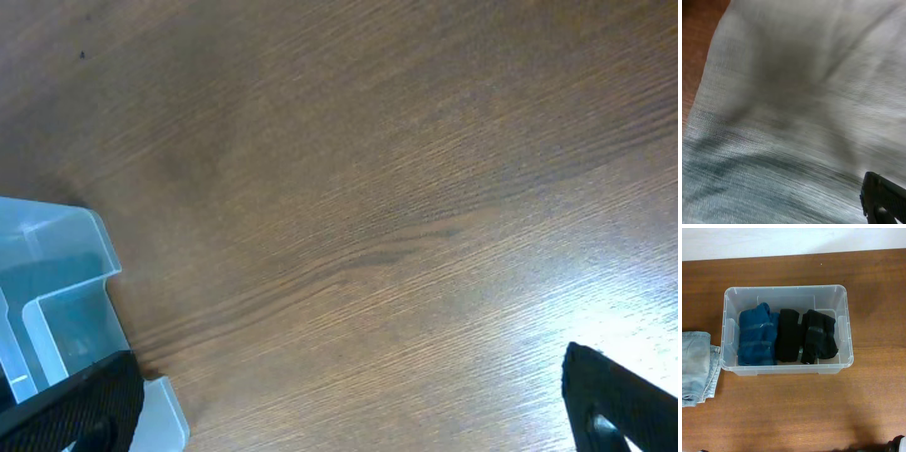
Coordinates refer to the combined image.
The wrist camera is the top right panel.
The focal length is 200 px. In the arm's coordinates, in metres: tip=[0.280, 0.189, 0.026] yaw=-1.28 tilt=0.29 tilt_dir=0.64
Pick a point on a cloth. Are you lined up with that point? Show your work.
Cloth: pixel (765, 208)
Where the gripper would land: (765, 177)
Gap right in the image ≈ 0.000 m
Gap up in the image ≈ -0.017 m
Image right, in the arm's axes = (cos(yaw), sin(yaw)) = (cos(-1.28), sin(-1.28)) = (0.287, -0.958)
Image up, in the arm's axes = (-sin(yaw), cos(yaw)) = (0.958, 0.287)
Move = gap right * image right + gap up * image up = 0.000 * (0.287, -0.958) + (-0.017) * (0.958, 0.287) = (-0.016, -0.005) m
Goal = tip + move = (0.280, 0.189) + (-0.016, -0.005) = (0.264, 0.184) m
Length of the move = sqrt((-0.016)^2 + (-0.005)^2) = 0.017 m
Lined up (within 0.02 m)? 0.017 < 0.02, so yes
